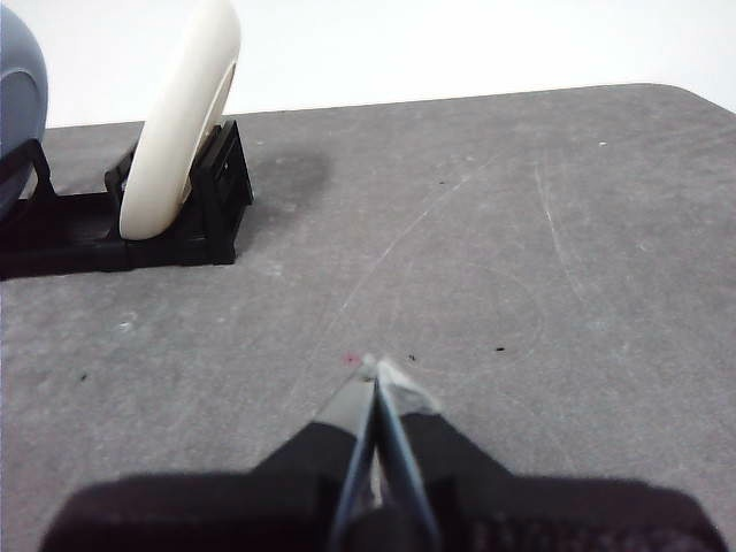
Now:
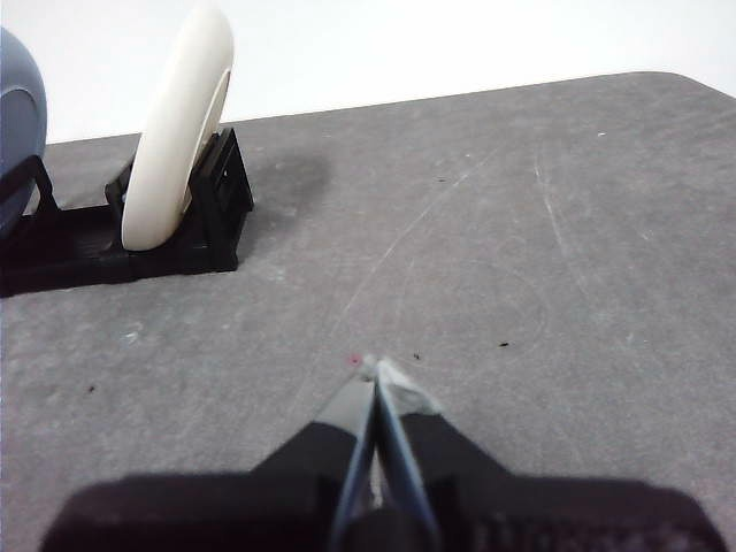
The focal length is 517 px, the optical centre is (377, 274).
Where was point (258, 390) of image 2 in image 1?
[252, 385]
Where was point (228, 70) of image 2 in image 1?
[234, 62]
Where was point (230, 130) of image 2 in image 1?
[233, 123]
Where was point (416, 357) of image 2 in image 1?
[412, 358]
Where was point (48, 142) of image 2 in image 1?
[48, 126]
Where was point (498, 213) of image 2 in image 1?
[498, 217]
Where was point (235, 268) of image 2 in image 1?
[232, 261]
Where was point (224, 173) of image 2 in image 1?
[225, 165]
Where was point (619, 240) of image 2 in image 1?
[617, 250]
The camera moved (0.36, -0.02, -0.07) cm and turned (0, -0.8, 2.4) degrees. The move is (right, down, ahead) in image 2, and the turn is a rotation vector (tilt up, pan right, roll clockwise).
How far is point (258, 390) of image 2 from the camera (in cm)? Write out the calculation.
Same point in image 1: (252, 385)
Lens distortion: small
With the camera's turn undone = (252, 385) rotated by (0, 0.8, -2.4) degrees = (264, 390)
Disparity in x = 264 − 258 = 6 px, too small to triangulate
Estimated depth ≈ 29.5 cm
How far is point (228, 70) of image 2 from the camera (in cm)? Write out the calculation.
Same point in image 1: (234, 62)
Lens distortion: small
With the camera's turn undone = (234, 62) rotated by (0, 0.8, -2.4) degrees = (233, 69)
Disparity in x = 233 − 228 = 5 px, too small to triangulate
Estimated depth ≈ 38.1 cm
